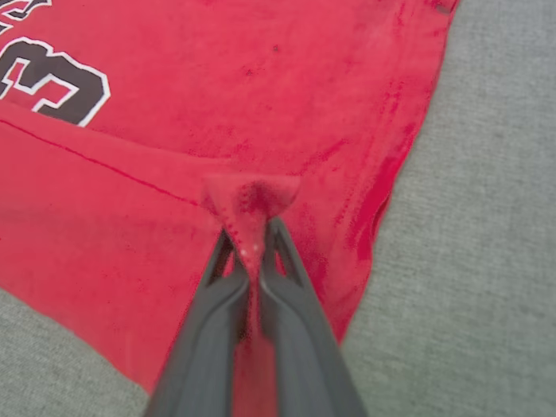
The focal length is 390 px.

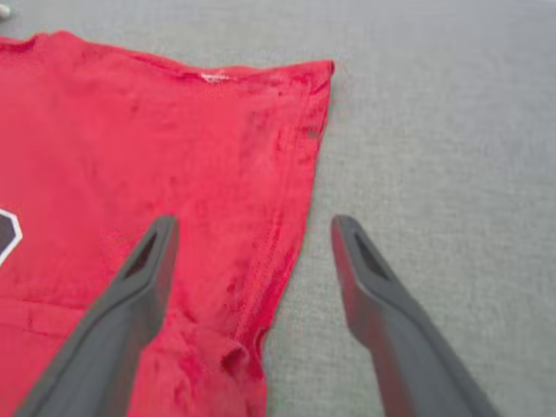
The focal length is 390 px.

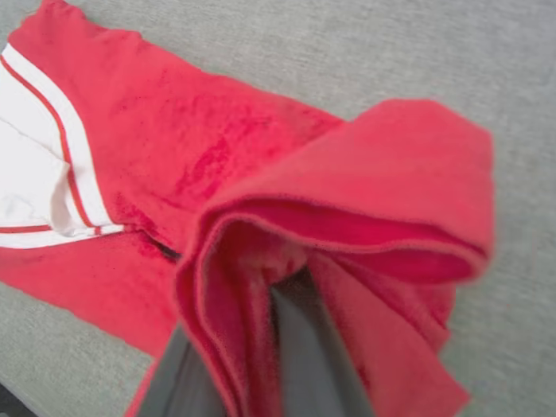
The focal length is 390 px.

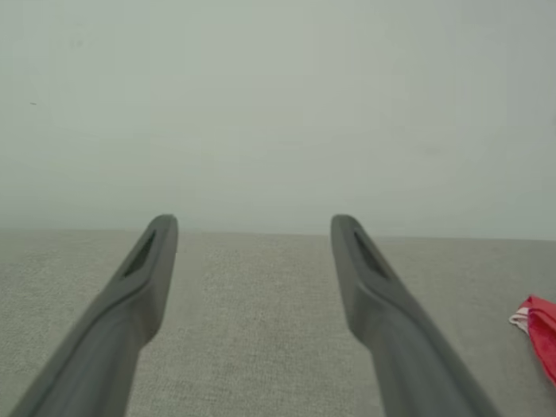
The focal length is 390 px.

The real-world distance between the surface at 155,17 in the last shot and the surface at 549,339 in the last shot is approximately 0.60 m.
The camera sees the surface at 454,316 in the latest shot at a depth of 0.33 m.
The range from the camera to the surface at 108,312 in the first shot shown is 0.15 m.
